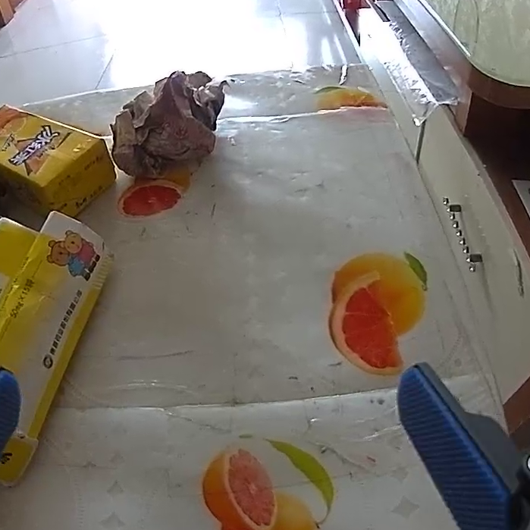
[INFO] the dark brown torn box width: 79 millimetres
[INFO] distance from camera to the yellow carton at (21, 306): 208 millimetres
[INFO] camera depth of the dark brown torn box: 300 millimetres
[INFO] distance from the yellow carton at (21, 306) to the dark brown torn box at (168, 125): 154 millimetres
